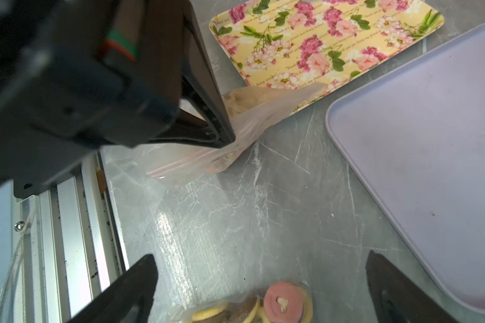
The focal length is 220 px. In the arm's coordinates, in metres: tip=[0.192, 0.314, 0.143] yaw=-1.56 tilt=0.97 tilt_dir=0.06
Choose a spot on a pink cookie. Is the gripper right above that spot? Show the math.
Pink cookie: pixel (283, 303)
Going straight down, the gripper lands at: (272, 269)
Error right in the picture ~ 0.009 m
Error up in the picture ~ -0.023 m
Picture right, in the arm's axes = (cos(yaw), sin(yaw)) = (cos(-1.56), sin(-1.56)) = (0.011, -1.000)
Picture up, in the arm's axes = (-sin(yaw), cos(yaw)) = (1.000, 0.011)
Move = error right * picture right + error up * picture up = 0.009 * (0.011, -1.000) + (-0.023) * (1.000, 0.011) = (-0.023, -0.009) m
Target = tip + move = (0.192, 0.314) + (-0.023, -0.009) = (0.169, 0.305) m
Distance to move = sqrt((-0.023)**2 + (-0.009)**2) = 0.025 m
Lined up (within 0.02 m)? 0.025 >= 0.02, so no
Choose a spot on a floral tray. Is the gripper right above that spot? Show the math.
Floral tray: pixel (289, 42)
Going straight down, the gripper lands at: (272, 269)
Error right in the picture ~ 0.030 m
Error up in the picture ~ 0.278 m
Picture right, in the arm's axes = (cos(yaw), sin(yaw)) = (cos(-1.56), sin(-1.56)) = (0.011, -1.000)
Picture up, in the arm's axes = (-sin(yaw), cos(yaw)) = (1.000, 0.011)
Move = error right * picture right + error up * picture up = 0.030 * (0.011, -1.000) + 0.278 * (1.000, 0.011) = (0.278, -0.027) m
Target = tip + move = (0.192, 0.314) + (0.278, -0.027) = (0.470, 0.287) m
Distance to move = sqrt(0.278**2 + (-0.027)**2) = 0.279 m
Lined up (within 0.02 m)? 0.279 >= 0.02, so no
